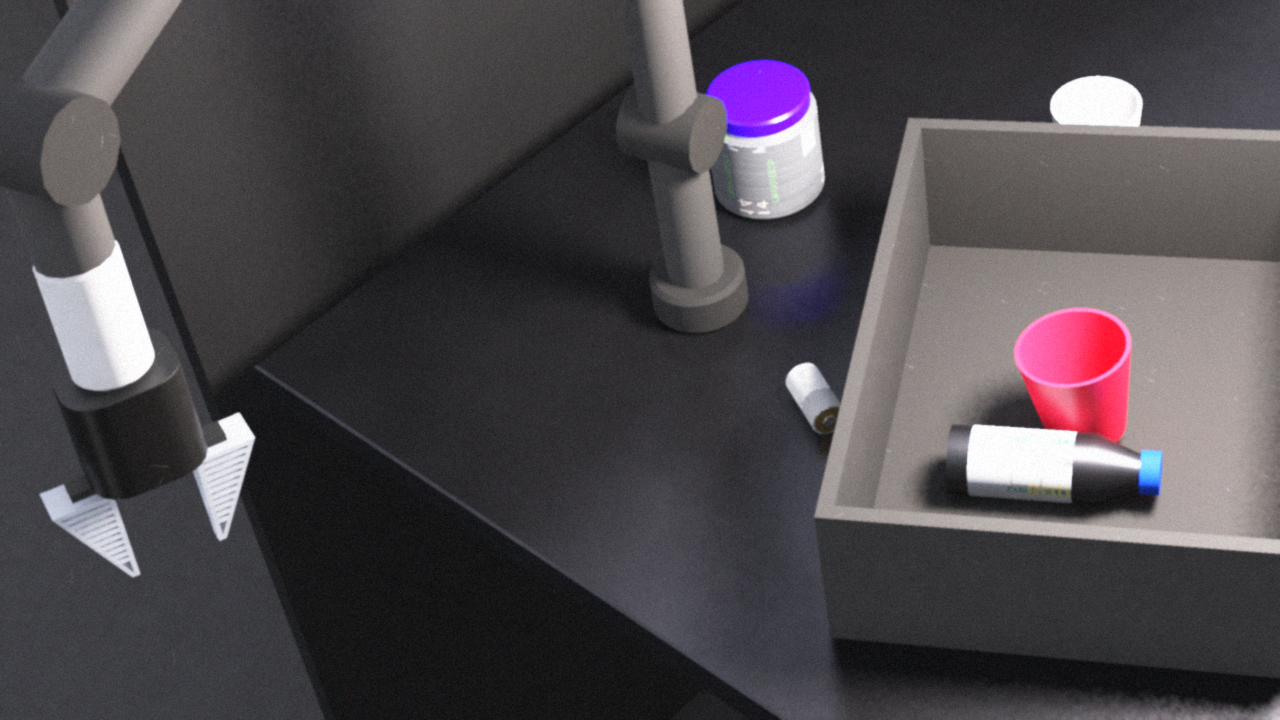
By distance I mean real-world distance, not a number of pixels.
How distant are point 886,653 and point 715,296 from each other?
345 millimetres

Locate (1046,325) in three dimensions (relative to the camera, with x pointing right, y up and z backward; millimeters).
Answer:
(283, 24, -1676)

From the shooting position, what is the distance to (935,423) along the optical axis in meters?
1.730

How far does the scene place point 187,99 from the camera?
5.932ft

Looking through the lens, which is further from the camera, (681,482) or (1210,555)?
(681,482)

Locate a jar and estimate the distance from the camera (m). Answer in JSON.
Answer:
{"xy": [767, 141], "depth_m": 1.861}

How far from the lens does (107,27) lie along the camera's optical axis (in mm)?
1187

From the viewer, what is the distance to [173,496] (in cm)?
307.1

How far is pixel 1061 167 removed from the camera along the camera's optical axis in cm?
178.2

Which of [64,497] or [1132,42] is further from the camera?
[1132,42]

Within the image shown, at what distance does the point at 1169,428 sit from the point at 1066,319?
10.9 centimetres

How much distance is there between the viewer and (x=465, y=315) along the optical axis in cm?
188.9

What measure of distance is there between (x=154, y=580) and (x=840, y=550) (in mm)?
1610

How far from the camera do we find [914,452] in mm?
1713

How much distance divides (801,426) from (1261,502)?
329 millimetres

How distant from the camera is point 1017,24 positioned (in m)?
2.056

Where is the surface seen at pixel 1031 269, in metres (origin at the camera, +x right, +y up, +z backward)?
(0.297, 0.069, -1.831)

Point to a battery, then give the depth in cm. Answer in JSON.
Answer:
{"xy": [814, 397], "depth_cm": 173.5}

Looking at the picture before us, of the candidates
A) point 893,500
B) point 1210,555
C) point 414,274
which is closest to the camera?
point 1210,555
